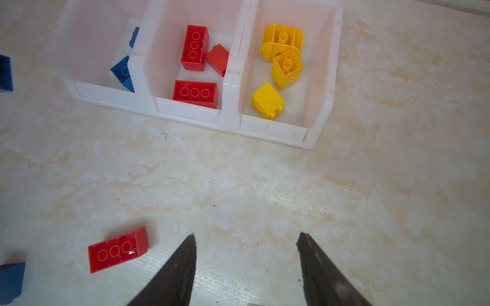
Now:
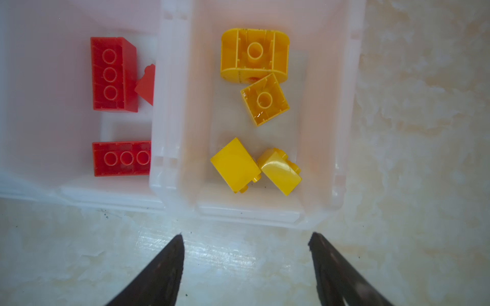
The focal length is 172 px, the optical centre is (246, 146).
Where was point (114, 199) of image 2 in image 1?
[187, 109]
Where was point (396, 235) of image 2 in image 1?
[378, 175]
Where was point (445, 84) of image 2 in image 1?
[403, 76]
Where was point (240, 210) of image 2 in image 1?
[268, 122]
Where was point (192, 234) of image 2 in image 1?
[225, 158]
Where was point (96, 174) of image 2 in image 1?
[173, 99]
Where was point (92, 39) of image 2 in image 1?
[188, 26]
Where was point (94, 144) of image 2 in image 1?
[176, 81]
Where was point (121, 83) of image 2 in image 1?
[200, 49]
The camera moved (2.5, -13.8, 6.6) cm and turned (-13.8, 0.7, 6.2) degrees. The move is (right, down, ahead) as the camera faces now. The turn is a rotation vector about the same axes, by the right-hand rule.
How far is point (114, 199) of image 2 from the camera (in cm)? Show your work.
In image 1: (187, 109)
Lens distortion: small
With the camera's turn undone = (187, 109) rotated by (13.8, -0.7, -6.2) degrees = (173, 70)
Parallax in y = 70 - 199 = -129 px
Pixels from centre = 70 - 146 = -76 px
Depth = (focal length * move down - pixels from centre * move ahead) / parallax = (172 * (-13.8) - (-76) * 6.6) / (-129) = (-2373.6 - (-501.6)) / (-129) = -1872 / (-129) = 14.5 cm
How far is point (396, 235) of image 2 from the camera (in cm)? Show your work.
In image 1: (378, 175)
Lens distortion: small
With the camera's turn undone = (378, 175) rotated by (13.8, -0.7, -6.2) degrees = (375, 119)
Parallax in y = 119 - 235 = -116 px
Pixels from centre = 119 - 146 = -27 px
Depth = (focal length * move down - pixels from centre * move ahead) / parallax = (172 * (-13.8) - (-27) * 6.6) / (-116) = (-2373.6 - (-178.2)) / (-116) = -2195.4 / (-116) = 18.9 cm
